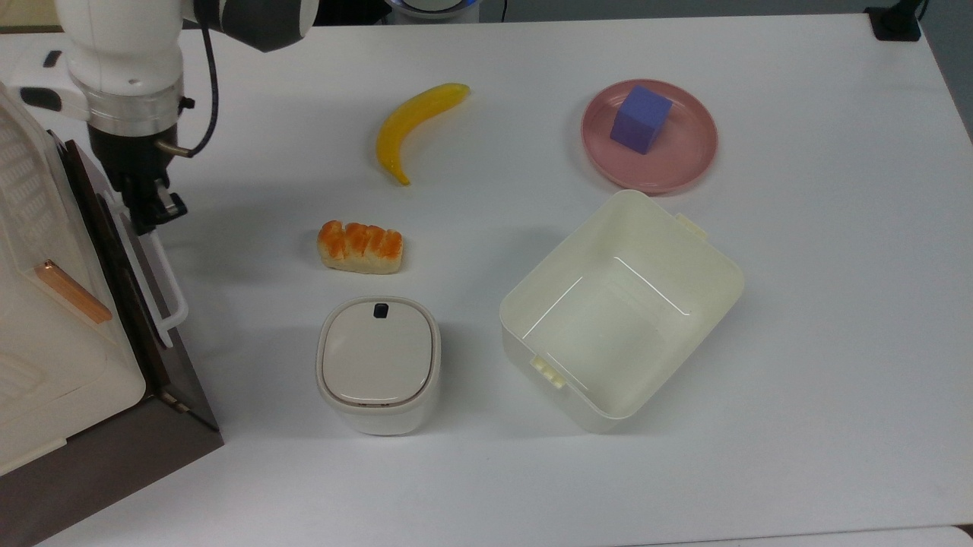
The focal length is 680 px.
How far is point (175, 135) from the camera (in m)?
0.64
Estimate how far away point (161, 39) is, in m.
0.52
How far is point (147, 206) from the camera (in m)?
0.70
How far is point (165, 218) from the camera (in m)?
0.66
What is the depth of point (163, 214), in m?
0.65
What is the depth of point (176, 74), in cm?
56.7
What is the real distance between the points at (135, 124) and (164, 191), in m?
0.10
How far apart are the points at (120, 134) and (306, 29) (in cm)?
18.7
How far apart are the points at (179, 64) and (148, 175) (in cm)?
12.0
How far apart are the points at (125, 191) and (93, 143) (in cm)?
8.5
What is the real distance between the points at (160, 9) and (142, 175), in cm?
19.1
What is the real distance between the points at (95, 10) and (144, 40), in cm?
3.7
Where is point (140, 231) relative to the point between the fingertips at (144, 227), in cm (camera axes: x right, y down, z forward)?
0.1, 0.5, -1.1
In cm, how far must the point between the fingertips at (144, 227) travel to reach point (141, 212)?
4.9
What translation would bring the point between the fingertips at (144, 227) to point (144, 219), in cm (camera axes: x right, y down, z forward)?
2.7, -0.5, -5.2
